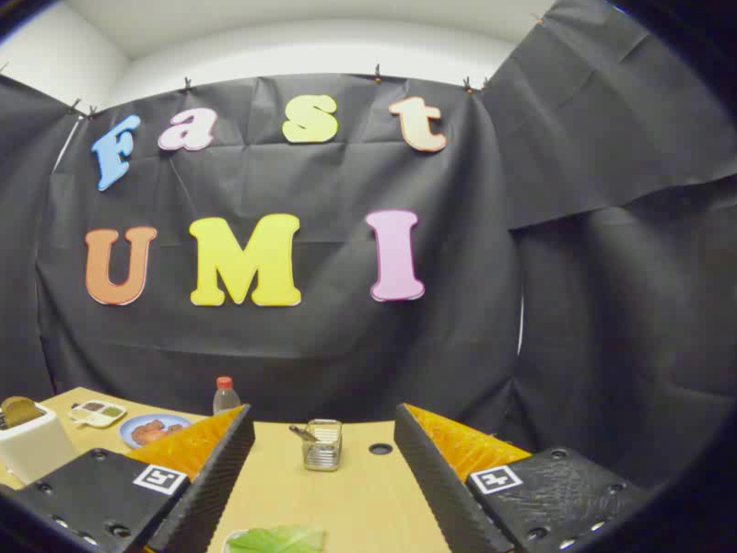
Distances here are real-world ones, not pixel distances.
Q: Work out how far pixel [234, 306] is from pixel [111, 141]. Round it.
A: Close to 99 cm.
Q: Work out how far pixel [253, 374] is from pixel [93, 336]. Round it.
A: Close to 63 cm.
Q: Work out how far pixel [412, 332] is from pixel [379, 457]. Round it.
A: Close to 45 cm.
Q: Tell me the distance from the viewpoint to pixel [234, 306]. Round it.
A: That's 82 cm.
